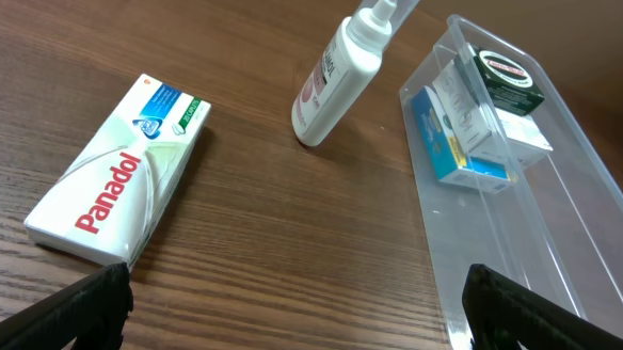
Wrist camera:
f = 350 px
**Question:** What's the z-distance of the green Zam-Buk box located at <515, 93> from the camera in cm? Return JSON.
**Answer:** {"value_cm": 31.4}

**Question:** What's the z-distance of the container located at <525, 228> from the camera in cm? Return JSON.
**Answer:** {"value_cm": 21.4}

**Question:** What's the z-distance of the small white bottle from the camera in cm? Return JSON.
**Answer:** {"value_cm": 23.3}

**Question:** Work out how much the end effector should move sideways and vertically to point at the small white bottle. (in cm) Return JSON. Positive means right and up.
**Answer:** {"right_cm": 3.2, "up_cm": 2.4}

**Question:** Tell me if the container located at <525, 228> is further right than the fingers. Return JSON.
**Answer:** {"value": true}

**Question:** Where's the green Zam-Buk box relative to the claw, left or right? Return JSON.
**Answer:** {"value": "right"}

